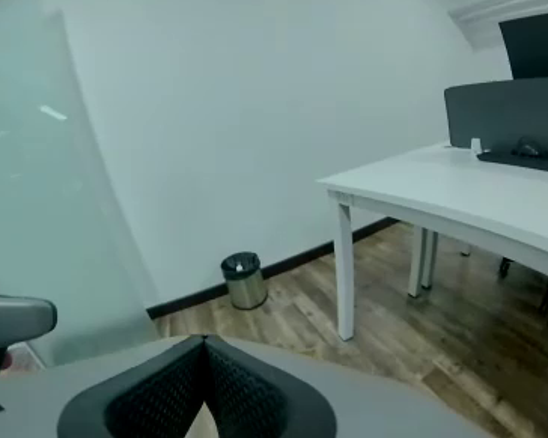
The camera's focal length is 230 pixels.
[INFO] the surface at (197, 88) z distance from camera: 117.3 cm
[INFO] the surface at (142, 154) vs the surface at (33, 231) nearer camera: the surface at (33, 231)
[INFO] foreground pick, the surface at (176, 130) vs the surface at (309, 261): the surface at (176, 130)
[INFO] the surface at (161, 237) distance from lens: 127.1 cm
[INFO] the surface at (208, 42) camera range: 113.5 cm
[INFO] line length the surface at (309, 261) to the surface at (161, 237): 109.6 cm
